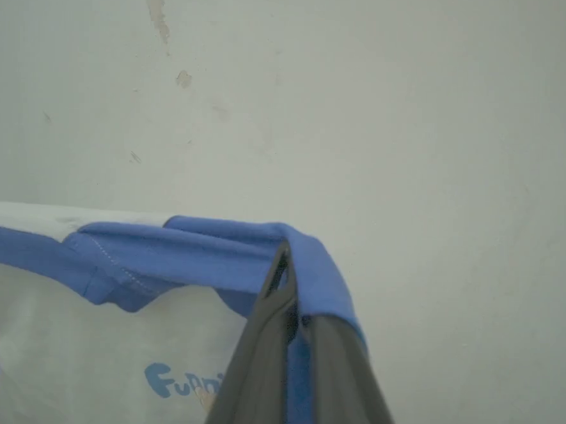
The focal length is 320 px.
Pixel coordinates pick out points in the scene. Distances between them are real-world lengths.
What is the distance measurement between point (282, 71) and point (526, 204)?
273 millimetres

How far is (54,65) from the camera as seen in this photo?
0.423 meters

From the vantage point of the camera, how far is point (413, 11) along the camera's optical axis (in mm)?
301

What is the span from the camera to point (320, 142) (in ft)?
1.125

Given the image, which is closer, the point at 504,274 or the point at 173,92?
the point at 504,274

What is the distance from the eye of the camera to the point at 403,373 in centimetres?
30.6

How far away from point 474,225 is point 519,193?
0.047m

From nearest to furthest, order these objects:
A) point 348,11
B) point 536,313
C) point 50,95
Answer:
1. point 536,313
2. point 348,11
3. point 50,95

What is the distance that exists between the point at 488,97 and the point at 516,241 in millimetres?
134

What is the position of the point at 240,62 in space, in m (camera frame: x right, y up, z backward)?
(-0.049, 0.171, -0.359)

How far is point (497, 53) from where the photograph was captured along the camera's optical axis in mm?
280

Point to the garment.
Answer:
[86,325]

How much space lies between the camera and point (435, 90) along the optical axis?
29.8 cm

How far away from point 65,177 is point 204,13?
291 mm

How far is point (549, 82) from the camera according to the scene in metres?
0.263

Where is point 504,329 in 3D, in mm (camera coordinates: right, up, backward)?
(205, -109, -276)

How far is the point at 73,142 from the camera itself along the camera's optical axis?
17.19 inches

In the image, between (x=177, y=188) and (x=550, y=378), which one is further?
(x=177, y=188)
